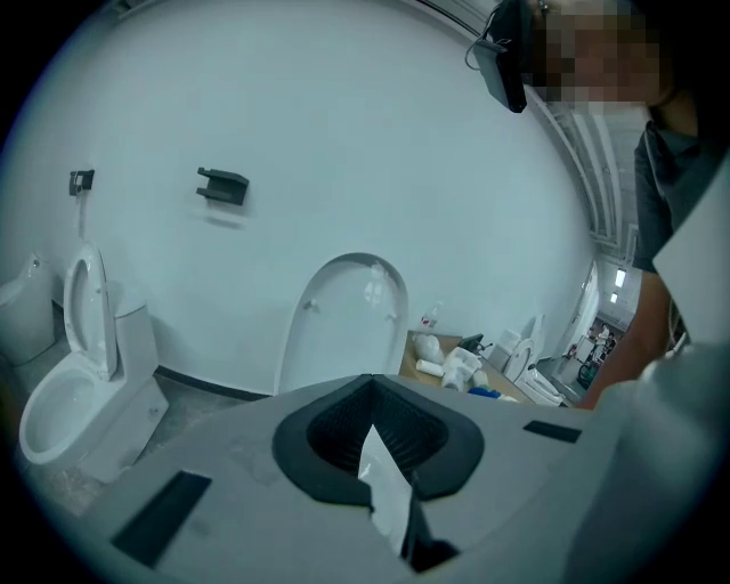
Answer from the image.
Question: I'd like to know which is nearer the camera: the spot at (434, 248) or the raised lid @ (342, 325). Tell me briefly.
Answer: The raised lid @ (342, 325) sits closer.

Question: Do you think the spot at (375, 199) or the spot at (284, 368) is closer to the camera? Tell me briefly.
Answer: That would be the spot at (284, 368).

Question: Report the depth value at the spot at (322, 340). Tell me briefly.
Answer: Looks like 0.481m.

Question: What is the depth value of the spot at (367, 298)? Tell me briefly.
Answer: It's about 0.510m away.

